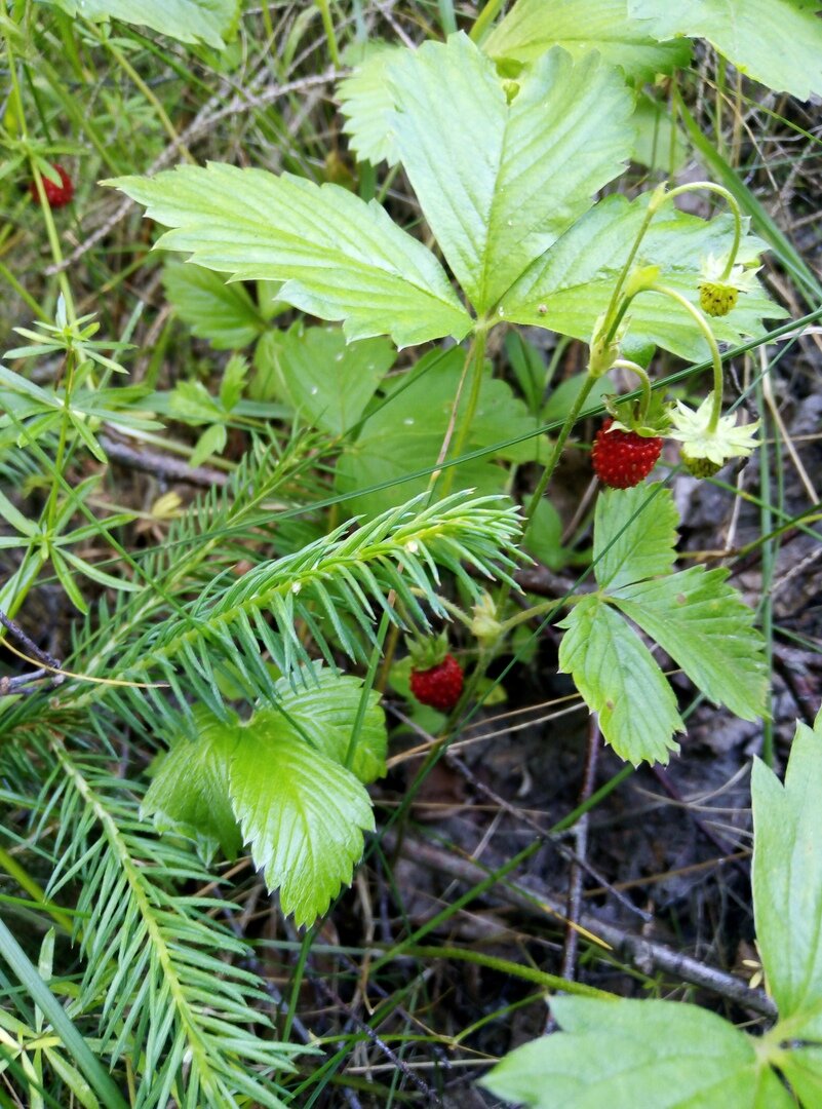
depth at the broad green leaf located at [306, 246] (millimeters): 191
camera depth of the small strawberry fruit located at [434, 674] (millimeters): 199
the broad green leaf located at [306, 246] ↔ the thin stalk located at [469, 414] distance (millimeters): 38
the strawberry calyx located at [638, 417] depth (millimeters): 172
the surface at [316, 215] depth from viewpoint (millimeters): 194
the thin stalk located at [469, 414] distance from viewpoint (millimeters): 191
